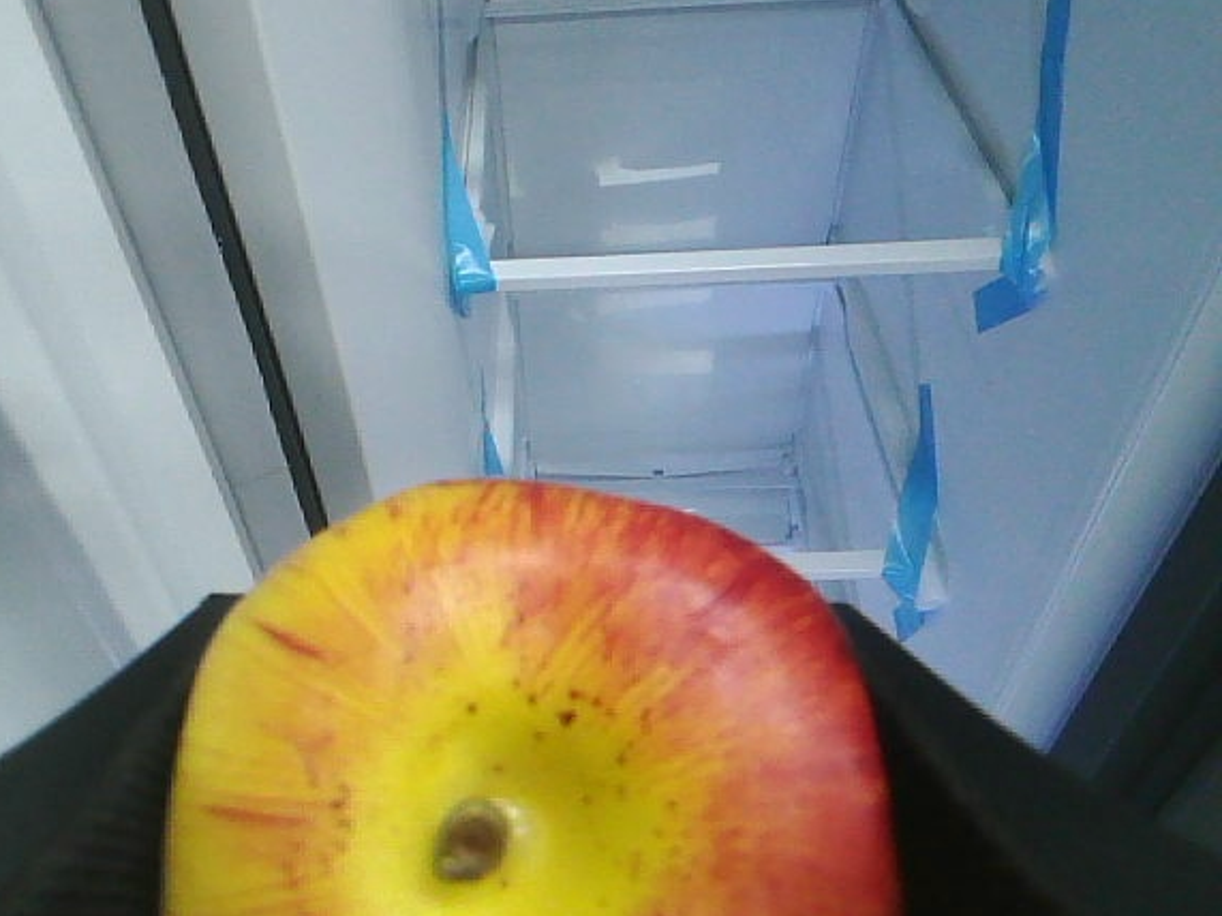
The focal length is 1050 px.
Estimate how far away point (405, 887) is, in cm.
6.4
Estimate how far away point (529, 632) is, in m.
0.08
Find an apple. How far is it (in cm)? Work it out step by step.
Location: (540, 705)
Edges: (187, 719), (872, 719)
Span in pixels = 872 - 187 = 685 px
True span ≈ 5.6 cm
Distance = focal length * true span / span in pixels = 1050 * 5.6 / 685 = 8.6 cm
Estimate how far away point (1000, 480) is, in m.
0.54
